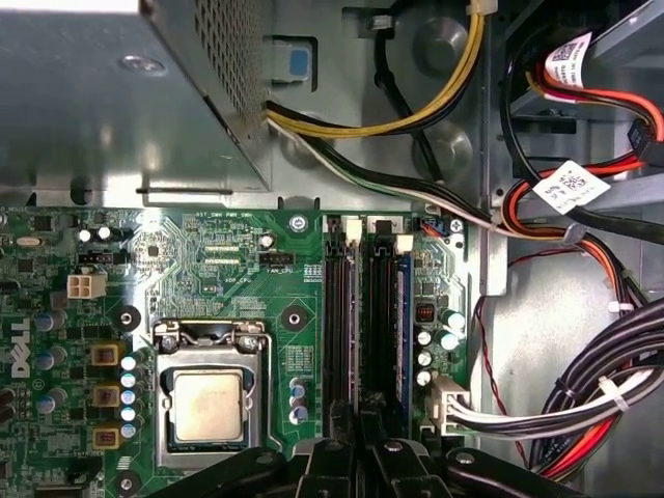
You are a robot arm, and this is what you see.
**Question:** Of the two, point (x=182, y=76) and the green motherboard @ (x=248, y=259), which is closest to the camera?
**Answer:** Point (x=182, y=76).

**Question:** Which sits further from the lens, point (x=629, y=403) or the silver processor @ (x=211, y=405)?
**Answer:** The silver processor @ (x=211, y=405).

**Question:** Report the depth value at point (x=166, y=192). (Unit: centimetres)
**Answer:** About 18.8 centimetres.

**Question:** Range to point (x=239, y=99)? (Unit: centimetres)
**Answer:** About 10.5 centimetres.

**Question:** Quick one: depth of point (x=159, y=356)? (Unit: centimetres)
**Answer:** About 17.9 centimetres.

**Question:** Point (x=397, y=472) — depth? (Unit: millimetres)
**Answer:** About 91 millimetres.

